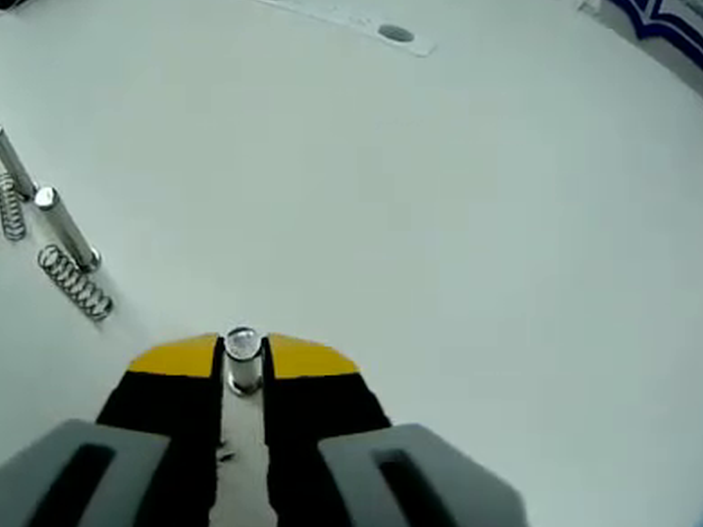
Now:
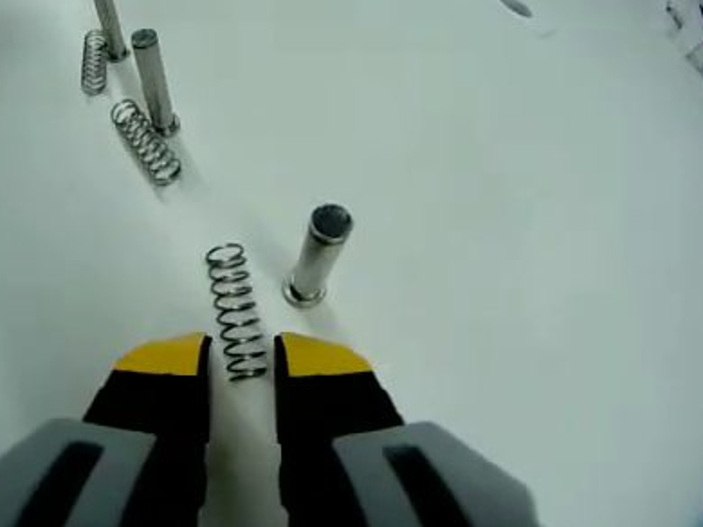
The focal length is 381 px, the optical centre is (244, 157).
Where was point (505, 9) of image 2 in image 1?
[387, 41]
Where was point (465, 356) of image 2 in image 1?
[409, 395]
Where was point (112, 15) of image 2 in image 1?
[15, 161]
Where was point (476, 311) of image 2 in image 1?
[409, 354]
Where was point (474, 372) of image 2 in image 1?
[422, 405]
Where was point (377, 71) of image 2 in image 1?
[269, 153]
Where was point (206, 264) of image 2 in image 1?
hidden
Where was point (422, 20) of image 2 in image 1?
[305, 82]
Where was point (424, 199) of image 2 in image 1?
[336, 269]
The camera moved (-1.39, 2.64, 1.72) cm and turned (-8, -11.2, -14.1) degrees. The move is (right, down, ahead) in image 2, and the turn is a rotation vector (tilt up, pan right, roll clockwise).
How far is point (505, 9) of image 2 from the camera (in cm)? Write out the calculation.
Same point in image 1: (387, 41)
Lens distortion: too large to triangulate
Depth by eye ≈ 29.5 cm
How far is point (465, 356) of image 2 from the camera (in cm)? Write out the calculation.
Same point in image 1: (409, 395)
Lens distortion: too large to triangulate
Depth by eye ≈ 11.8 cm
